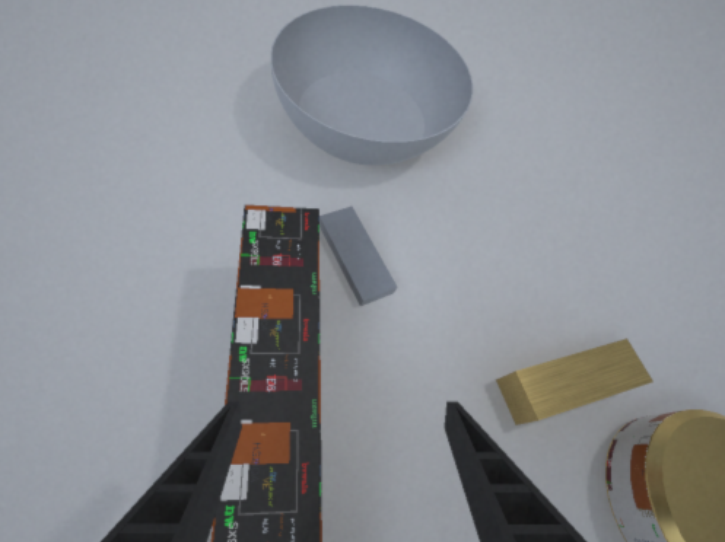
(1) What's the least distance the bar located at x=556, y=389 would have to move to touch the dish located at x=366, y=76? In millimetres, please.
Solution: 142 millimetres
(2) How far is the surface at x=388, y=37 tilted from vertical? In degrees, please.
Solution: 20 degrees
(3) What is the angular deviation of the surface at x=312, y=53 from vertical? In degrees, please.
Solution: 30 degrees
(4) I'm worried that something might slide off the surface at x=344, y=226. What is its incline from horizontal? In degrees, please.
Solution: 0 degrees
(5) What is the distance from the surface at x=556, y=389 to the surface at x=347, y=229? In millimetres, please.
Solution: 146 millimetres
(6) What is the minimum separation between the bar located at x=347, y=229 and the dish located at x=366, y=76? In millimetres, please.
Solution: 31 millimetres
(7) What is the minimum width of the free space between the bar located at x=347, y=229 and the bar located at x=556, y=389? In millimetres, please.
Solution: 76 millimetres
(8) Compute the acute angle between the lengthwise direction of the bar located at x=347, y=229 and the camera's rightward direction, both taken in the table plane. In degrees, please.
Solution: 63 degrees
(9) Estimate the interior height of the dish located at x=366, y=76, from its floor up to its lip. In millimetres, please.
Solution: 42 millimetres
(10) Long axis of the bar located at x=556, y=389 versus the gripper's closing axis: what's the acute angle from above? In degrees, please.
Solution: 16 degrees
